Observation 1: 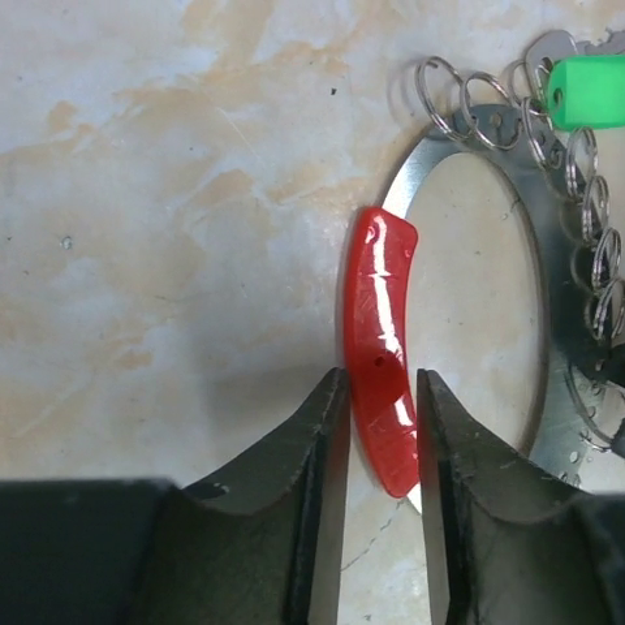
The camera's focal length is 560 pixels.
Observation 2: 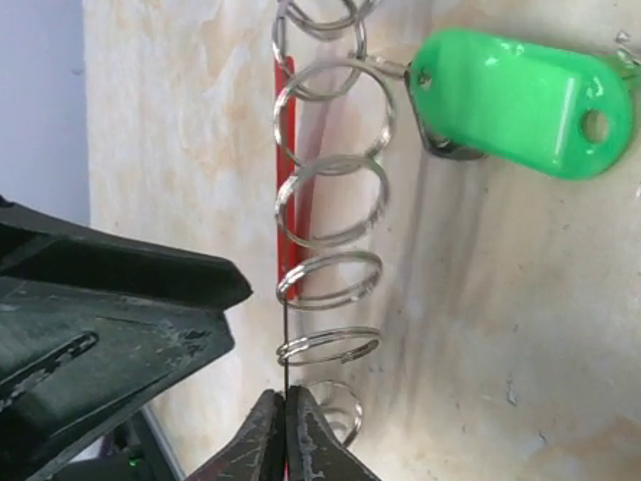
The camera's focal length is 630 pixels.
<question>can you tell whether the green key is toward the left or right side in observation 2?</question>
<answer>right</answer>
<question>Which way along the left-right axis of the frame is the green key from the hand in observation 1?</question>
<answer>right</answer>
